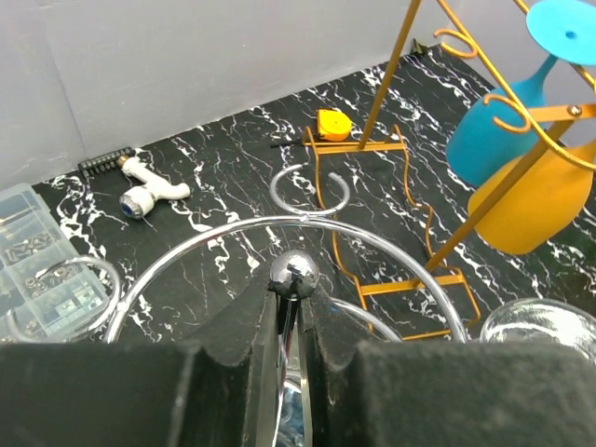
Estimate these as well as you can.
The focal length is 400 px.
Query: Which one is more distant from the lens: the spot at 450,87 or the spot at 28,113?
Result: Of the spot at 450,87 and the spot at 28,113, the one farther from the camera is the spot at 450,87.
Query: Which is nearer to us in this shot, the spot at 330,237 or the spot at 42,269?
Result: Looking at the spot at 330,237 and the spot at 42,269, the camera sits closer to the spot at 42,269.
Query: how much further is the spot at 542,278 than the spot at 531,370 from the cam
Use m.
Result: Depth-wise, the spot at 542,278 exceeds the spot at 531,370 by 0.581 meters.
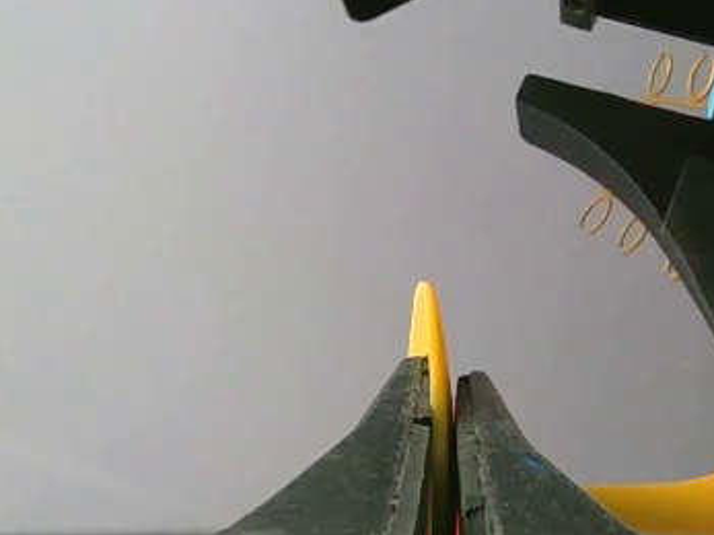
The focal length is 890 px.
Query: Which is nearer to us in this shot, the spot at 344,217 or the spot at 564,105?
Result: Looking at the spot at 344,217 and the spot at 564,105, the camera sits closer to the spot at 564,105.
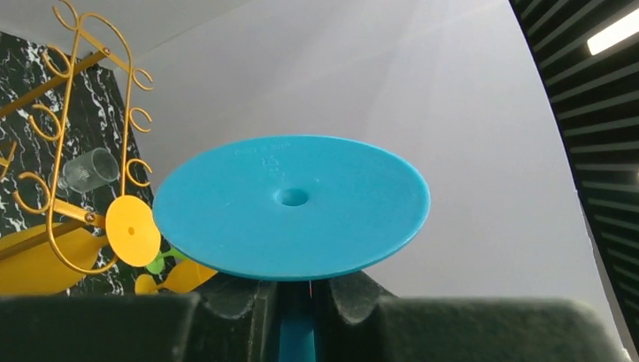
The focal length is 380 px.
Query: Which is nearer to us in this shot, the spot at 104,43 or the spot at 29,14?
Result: Looking at the spot at 104,43 and the spot at 29,14, the camera sits closer to the spot at 29,14.
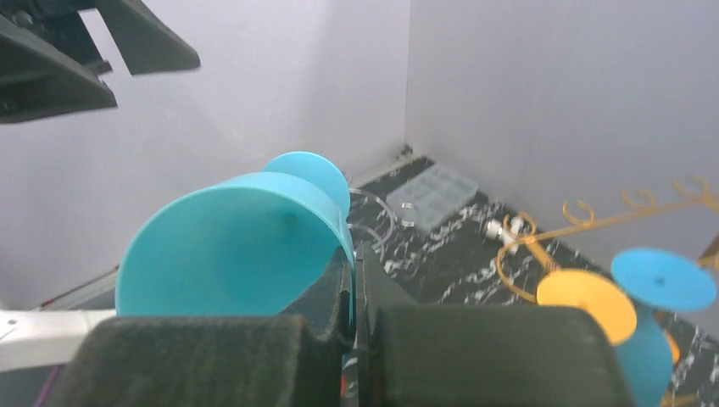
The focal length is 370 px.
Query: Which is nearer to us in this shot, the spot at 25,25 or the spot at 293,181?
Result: Looking at the spot at 25,25 and the spot at 293,181, the camera sits closer to the spot at 293,181.
